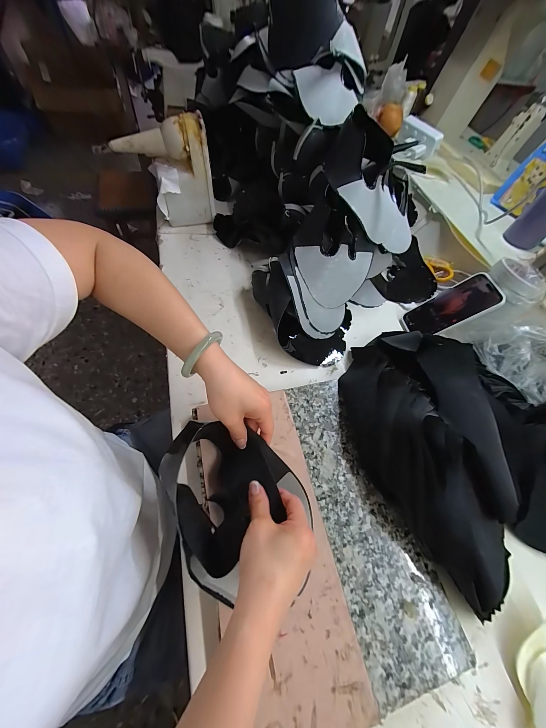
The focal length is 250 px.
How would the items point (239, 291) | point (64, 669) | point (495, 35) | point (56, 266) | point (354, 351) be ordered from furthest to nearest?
point (495, 35)
point (239, 291)
point (354, 351)
point (56, 266)
point (64, 669)

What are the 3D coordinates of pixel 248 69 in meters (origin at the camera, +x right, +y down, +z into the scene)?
(-0.054, -0.652, 0.560)

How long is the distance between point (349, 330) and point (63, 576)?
0.536 metres

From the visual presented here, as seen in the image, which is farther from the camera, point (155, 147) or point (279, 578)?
point (155, 147)

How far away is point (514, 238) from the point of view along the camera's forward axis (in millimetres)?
652

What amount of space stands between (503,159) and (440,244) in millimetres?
418

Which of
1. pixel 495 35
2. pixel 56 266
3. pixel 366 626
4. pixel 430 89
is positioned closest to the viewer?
pixel 56 266

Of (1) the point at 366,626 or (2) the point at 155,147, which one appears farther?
(2) the point at 155,147

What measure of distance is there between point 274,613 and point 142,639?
29.4 cm

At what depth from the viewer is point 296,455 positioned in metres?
0.383

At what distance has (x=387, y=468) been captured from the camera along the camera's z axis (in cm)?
35.7

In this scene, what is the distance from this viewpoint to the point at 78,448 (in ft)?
0.730

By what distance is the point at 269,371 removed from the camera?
1.580 ft

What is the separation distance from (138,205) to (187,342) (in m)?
1.097

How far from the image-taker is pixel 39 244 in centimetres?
23.2

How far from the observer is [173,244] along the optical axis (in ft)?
2.053

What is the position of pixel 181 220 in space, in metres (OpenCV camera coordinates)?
(-0.234, -0.367, 0.646)

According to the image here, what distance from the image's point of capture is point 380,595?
312 mm

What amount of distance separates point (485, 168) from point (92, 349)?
5.737 ft

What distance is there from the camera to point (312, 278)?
0.476 metres

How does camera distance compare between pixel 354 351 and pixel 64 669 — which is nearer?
pixel 64 669

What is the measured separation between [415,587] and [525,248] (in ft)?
2.690

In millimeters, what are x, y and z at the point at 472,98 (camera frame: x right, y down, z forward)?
(719, -955, 909)
